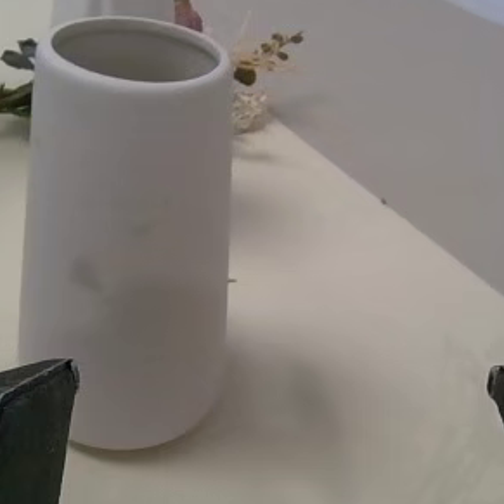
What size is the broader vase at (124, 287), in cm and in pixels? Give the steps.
Actual size ≈ 14.3 cm
Edge pixels: (117, 448), (136, 19)
Size in pixels = √((136 - 117)² + (448 - 19)²) = 429 px
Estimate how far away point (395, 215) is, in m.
0.433
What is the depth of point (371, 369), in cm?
32.0
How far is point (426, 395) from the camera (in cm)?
31.3
